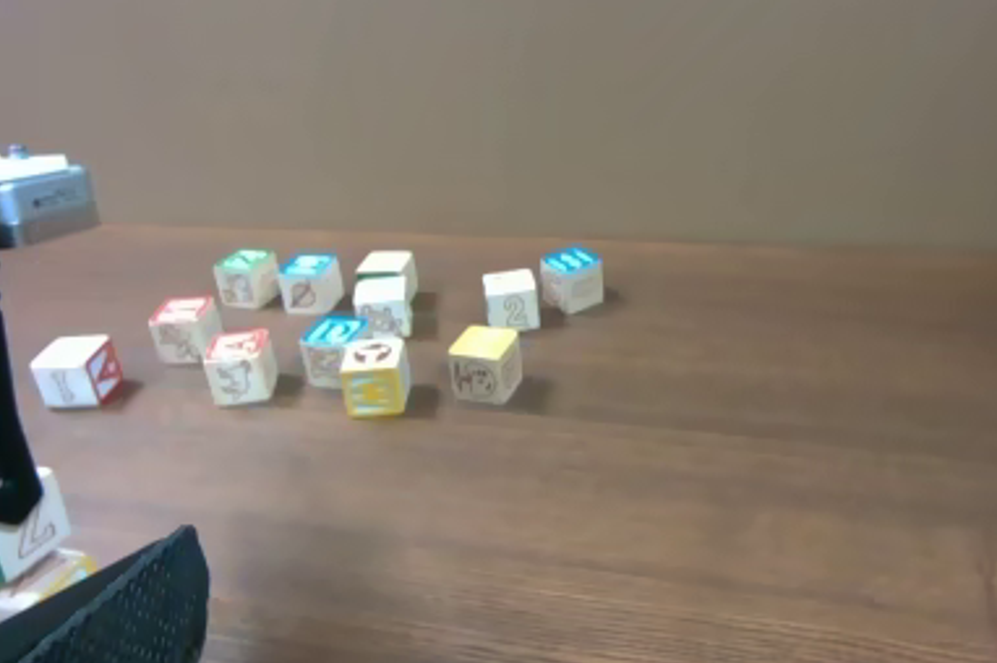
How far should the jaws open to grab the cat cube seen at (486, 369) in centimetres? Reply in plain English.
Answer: 3.7cm, roughly.
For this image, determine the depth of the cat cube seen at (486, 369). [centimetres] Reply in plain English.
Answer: Approximately 44.8cm.
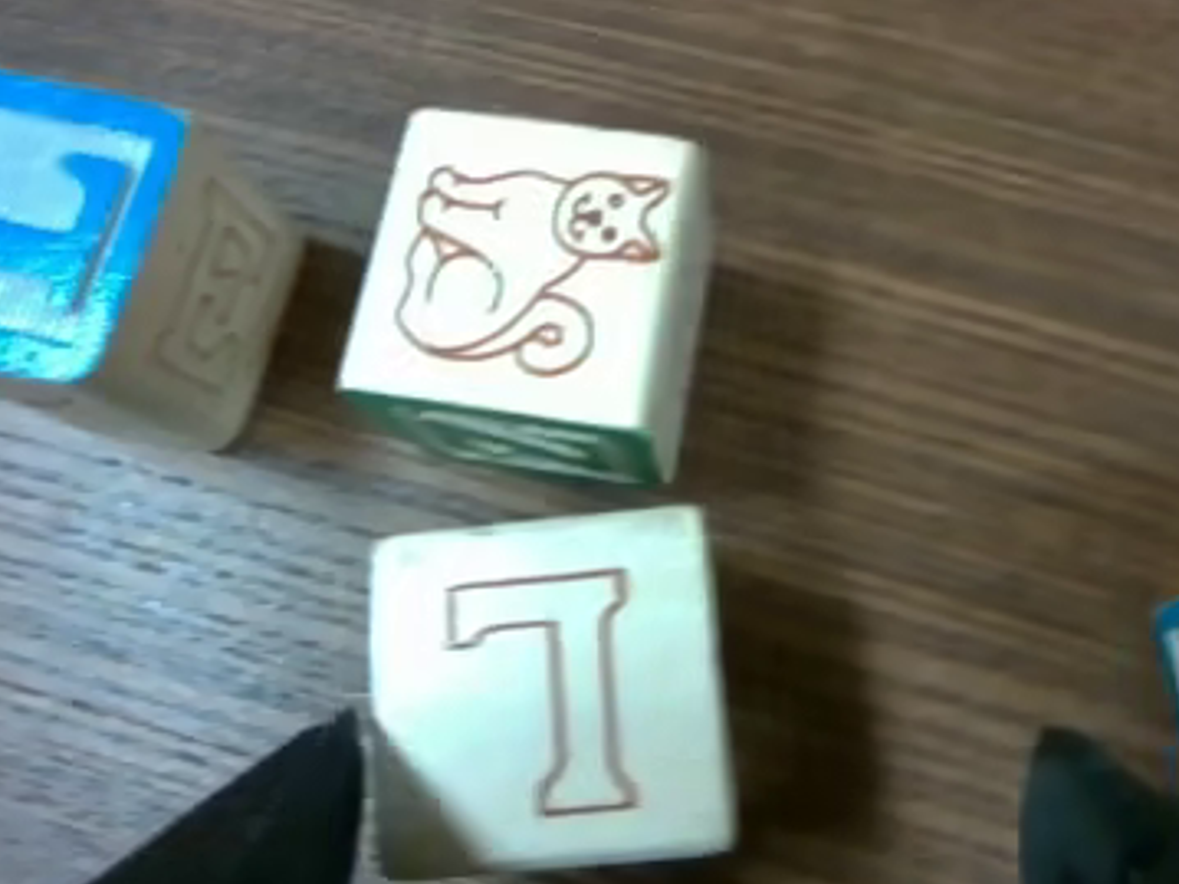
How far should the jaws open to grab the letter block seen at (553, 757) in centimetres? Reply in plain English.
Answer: 2.9cm, roughly.
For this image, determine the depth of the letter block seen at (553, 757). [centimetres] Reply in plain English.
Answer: Approximately 8.9cm.
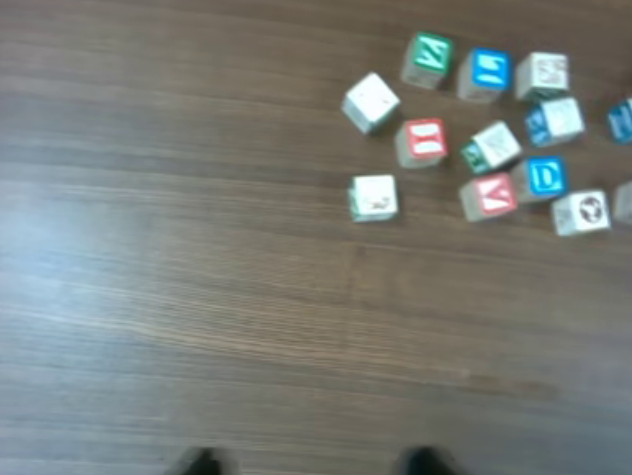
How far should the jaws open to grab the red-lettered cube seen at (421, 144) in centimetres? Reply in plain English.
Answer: 3.9cm, roughly.
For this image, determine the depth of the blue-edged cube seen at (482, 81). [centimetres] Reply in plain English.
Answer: Approximately 43.2cm.
